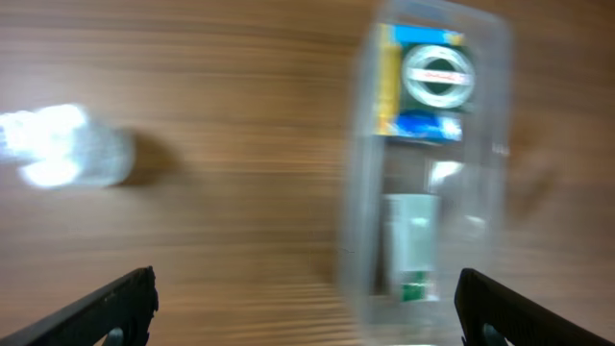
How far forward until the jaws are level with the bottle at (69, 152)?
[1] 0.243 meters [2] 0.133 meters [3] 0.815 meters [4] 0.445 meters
[2] 0.133 meters
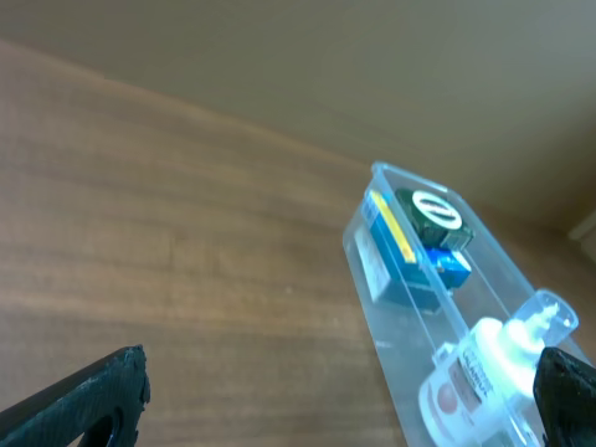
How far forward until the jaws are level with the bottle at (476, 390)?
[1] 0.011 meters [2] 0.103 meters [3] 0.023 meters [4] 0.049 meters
[2] 0.103 meters
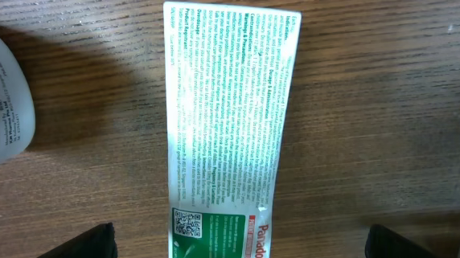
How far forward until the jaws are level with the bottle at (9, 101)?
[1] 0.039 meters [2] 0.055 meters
[1] 0.039 meters
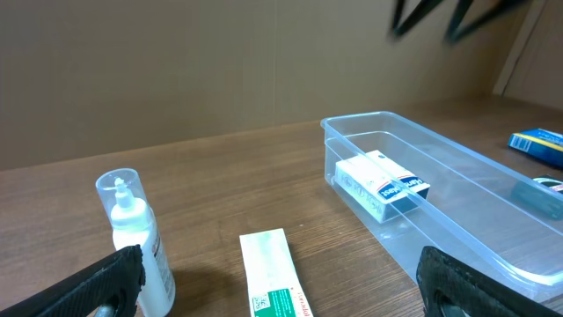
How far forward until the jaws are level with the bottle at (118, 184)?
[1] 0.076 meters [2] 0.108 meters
[2] 0.108 meters
